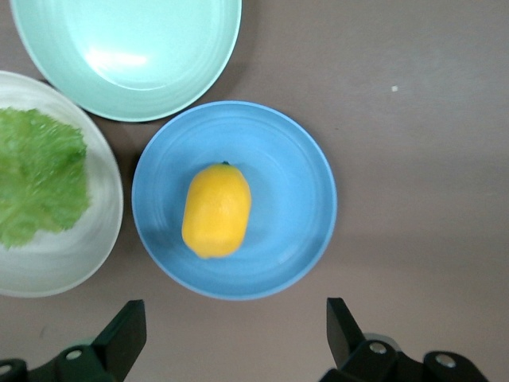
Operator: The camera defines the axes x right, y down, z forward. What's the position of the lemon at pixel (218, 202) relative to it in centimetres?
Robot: -3.2, 0.9, 25.8
